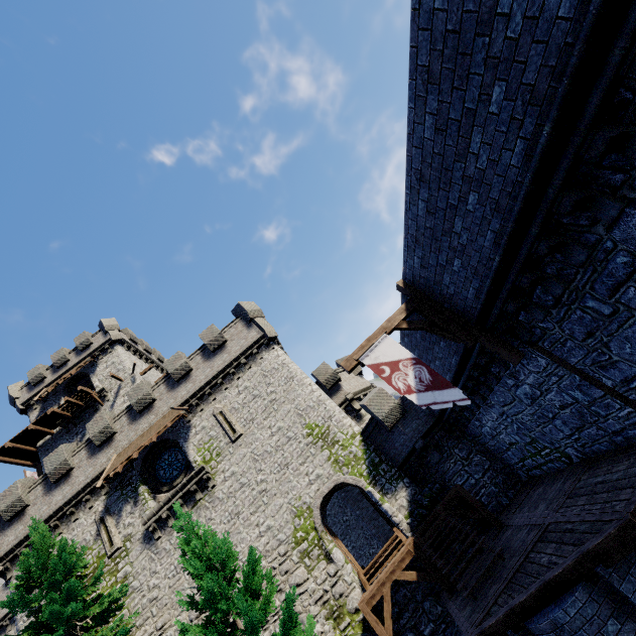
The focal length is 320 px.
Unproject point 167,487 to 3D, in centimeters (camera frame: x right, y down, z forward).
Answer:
(-896, 1012, 1917)

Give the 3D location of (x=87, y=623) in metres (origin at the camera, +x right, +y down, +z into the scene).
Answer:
(-9.66, 12.79, 13.41)

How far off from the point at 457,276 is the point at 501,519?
11.5m

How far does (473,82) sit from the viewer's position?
4.97 meters

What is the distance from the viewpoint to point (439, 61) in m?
5.14

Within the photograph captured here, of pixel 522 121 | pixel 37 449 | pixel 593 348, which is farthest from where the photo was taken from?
pixel 37 449

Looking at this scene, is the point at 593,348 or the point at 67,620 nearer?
the point at 593,348

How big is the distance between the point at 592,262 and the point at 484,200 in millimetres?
2239

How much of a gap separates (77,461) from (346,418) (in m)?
17.2

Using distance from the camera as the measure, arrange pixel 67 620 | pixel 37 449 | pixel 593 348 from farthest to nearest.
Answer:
pixel 37 449
pixel 67 620
pixel 593 348

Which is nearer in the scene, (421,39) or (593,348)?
(421,39)

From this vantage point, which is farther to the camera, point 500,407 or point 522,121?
point 500,407

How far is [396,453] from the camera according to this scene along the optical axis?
17.0 metres

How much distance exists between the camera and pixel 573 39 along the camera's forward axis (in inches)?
152

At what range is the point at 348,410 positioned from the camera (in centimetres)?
2379

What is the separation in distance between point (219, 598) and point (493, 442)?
487 inches

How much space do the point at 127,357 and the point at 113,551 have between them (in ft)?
62.0

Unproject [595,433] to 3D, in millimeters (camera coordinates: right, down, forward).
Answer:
(7692, 3226, 8982)

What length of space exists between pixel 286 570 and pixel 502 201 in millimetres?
17641

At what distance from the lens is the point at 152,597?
52.4 ft

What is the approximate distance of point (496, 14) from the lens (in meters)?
4.24

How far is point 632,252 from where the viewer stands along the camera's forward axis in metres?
5.34

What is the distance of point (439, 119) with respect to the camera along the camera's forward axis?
5.79 meters
